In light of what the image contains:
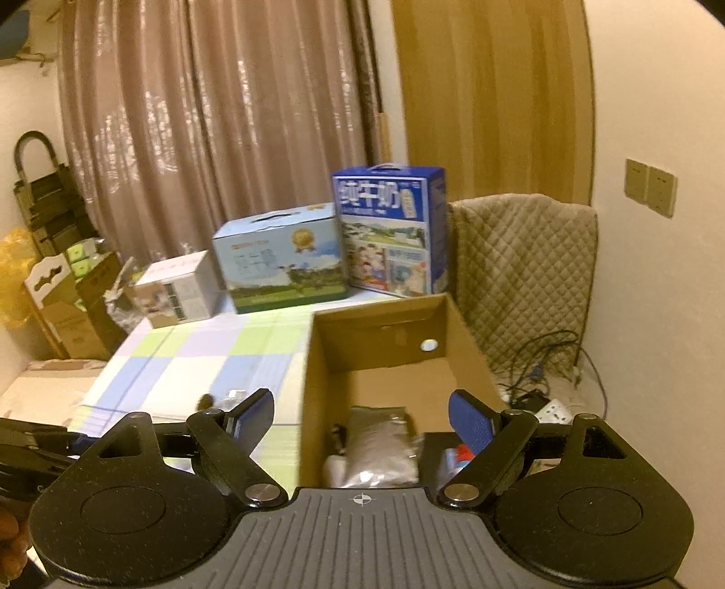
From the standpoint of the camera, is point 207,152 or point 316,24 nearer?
point 316,24

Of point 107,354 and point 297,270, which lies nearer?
point 297,270

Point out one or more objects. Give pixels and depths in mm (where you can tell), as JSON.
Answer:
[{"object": "silver foil pouch", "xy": [381, 449], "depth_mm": 374}, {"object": "power strip", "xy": [553, 408], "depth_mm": 706}, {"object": "open cardboard box", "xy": [317, 376]}]

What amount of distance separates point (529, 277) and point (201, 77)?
1.59 metres

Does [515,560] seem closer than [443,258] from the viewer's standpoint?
Yes

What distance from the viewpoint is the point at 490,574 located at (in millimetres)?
37

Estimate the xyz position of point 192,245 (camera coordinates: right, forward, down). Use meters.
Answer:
(-0.920, 1.677, -0.377)

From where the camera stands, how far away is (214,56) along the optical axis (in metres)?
1.15

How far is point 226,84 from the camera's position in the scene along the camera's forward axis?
125.3 centimetres

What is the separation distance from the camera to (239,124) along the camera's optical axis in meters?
1.36

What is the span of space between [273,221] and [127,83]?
150.8cm

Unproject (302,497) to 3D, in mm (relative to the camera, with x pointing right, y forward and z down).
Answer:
(-11, 57, 34)

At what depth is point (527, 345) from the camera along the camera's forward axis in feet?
2.81

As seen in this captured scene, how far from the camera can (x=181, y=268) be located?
74.3cm

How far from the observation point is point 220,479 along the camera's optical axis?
0.06 metres

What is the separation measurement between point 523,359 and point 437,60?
79.3cm

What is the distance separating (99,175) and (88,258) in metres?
0.62

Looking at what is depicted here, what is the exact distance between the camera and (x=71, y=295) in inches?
39.64
